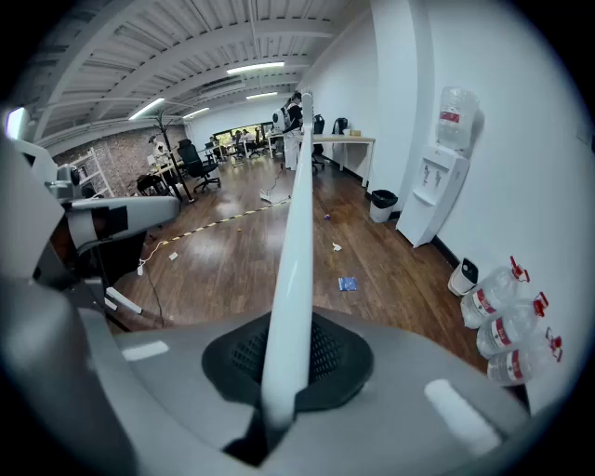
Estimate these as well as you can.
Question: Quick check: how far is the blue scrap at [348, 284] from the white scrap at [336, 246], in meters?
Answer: 0.37

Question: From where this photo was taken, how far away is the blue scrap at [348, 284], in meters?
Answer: 0.93

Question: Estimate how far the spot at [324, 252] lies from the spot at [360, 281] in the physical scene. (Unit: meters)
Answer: 0.37

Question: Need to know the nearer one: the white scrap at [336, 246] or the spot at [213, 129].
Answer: white scrap at [336, 246]

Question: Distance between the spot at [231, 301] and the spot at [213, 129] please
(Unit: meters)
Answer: 7.75

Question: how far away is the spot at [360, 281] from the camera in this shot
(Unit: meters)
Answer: 0.93

